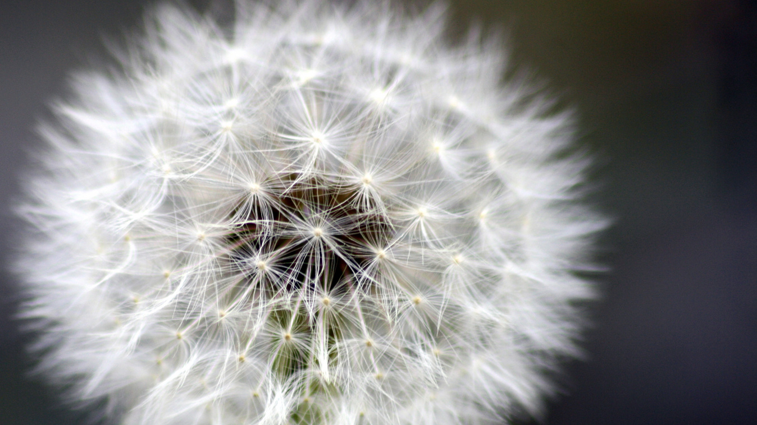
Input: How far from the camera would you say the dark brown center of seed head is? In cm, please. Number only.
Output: 5.8
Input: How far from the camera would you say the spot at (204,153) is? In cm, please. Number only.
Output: 6.1
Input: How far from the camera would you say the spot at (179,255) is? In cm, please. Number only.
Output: 6.2
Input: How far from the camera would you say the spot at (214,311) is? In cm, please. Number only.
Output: 6.0
